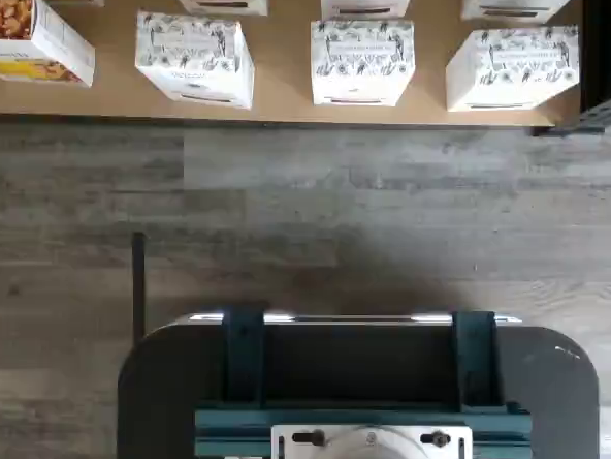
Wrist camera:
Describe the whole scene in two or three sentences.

The view looks down on a grey wood-look floor, with a tan surface along the top holding white boxes, several of them printed with black patterns. A box with a picture of orange-brown food sits at the top left. At the bottom is a dark device with teal parts and a silver-white plate.

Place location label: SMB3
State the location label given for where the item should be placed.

SMB3

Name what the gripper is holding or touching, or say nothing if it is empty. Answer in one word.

Nothing

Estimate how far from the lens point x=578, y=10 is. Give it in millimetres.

Approx. 919 mm

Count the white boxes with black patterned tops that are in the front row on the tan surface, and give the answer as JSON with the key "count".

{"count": 3}

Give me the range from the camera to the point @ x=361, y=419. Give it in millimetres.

Approx. 534 mm

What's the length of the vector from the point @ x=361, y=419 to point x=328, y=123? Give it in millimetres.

Approx. 566 mm

